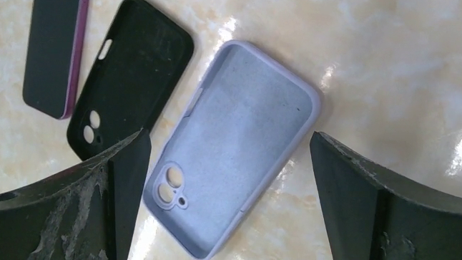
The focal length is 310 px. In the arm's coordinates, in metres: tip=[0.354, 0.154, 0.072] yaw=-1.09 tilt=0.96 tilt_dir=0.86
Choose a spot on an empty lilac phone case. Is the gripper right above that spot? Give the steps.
Empty lilac phone case: pixel (242, 137)
Where the gripper would land: (271, 127)
Offset right in the image: about -0.021 m
Offset up in the image: about -0.007 m
Image right, in the arm's axes = (cos(yaw), sin(yaw)) = (cos(-1.09), sin(-1.09)) = (0.462, -0.887)
Image up, in the arm's axes = (-sin(yaw), cos(yaw)) = (0.887, 0.462)
Move = offset right * image right + offset up * image up = -0.021 * (0.462, -0.887) + (-0.007) * (0.887, 0.462) = (-0.016, 0.015) m
New position = tip + move = (0.354, 0.154) + (-0.016, 0.015) = (0.338, 0.169) m
Length of the move = sqrt((-0.016)^2 + 0.015^2) = 0.022 m
Lined up (within 0.02 m)? 0.022 >= 0.02, so no
